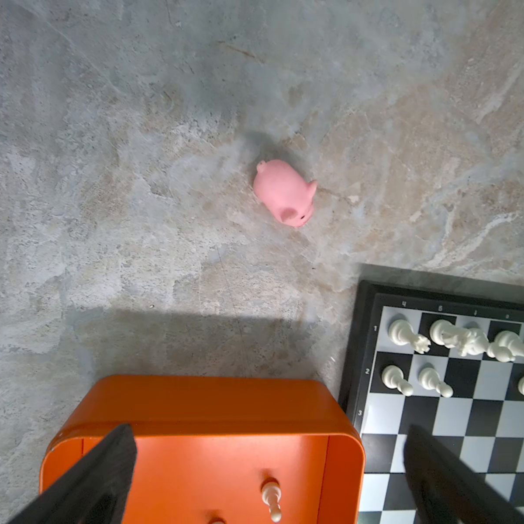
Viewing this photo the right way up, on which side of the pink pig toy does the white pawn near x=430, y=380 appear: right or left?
Right.
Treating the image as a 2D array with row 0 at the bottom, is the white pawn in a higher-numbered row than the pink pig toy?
No.
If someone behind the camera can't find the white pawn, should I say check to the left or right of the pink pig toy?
Right.
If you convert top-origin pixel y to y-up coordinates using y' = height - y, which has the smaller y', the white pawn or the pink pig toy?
The white pawn.
